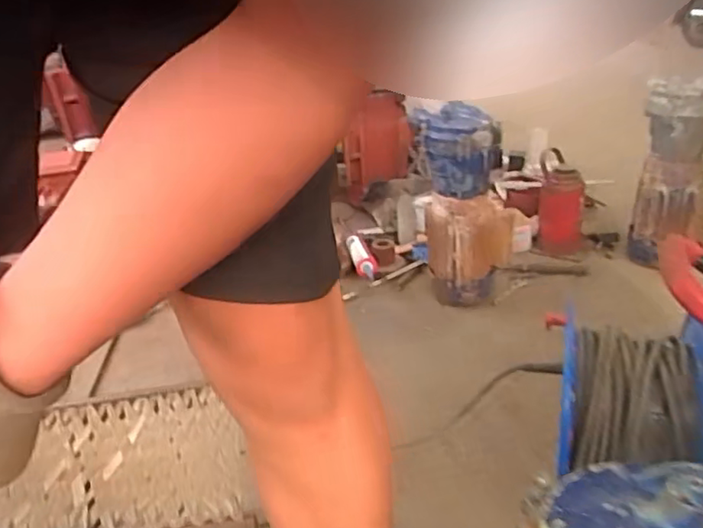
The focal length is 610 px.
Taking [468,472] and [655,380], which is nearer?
[655,380]

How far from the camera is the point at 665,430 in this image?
73.2 cm

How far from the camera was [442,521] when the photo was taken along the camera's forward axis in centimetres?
95.1

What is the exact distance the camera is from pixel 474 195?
1.434 meters

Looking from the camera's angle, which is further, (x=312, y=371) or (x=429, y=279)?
(x=429, y=279)

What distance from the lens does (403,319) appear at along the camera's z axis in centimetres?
157.7

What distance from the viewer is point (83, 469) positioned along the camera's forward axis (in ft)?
2.312

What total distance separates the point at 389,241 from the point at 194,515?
1.197 meters

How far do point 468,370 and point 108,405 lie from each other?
0.844 m

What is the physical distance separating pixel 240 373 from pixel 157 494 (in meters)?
0.324

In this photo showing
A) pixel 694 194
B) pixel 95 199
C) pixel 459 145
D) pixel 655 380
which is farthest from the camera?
pixel 694 194

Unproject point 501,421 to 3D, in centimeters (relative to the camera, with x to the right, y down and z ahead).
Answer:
(28.4, 29.8, 111.8)

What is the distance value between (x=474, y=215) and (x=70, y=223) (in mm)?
1158

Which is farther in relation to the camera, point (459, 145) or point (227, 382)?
point (459, 145)

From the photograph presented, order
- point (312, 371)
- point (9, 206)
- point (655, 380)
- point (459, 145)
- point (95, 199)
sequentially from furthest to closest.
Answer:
1. point (459, 145)
2. point (655, 380)
3. point (9, 206)
4. point (312, 371)
5. point (95, 199)

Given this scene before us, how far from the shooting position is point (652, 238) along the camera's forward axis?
1536mm

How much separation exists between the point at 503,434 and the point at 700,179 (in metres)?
0.894

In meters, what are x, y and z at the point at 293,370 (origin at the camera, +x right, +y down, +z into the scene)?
(-0.041, 0.075, 0.426)

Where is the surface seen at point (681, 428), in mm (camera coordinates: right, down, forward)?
(414, 206, 731)

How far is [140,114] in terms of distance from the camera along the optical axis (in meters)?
0.360

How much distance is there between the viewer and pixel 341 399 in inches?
18.18

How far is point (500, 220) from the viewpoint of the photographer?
1495mm

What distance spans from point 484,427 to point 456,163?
0.587 m
